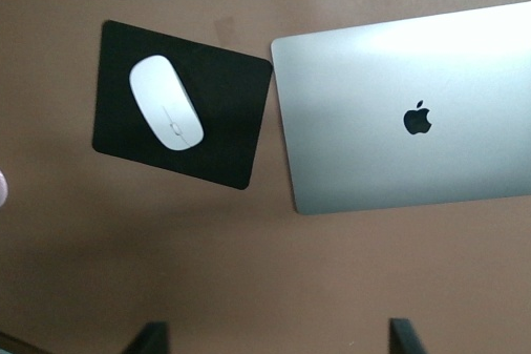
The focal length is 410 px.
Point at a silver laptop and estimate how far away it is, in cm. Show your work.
Position in the image: (421, 110)
Opposite edges: (414, 19), (441, 202)
Span in pixels = sqrt((441 - 414)^2 + (202 - 19)^2) = 185 px
Physical span: about 20.9 cm
Depth = focal length * physical span / span in pixels = 410 * 20.9 / 185 = 46.3 cm
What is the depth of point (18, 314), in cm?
61.0
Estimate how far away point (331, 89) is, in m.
0.455
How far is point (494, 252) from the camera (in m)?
0.501
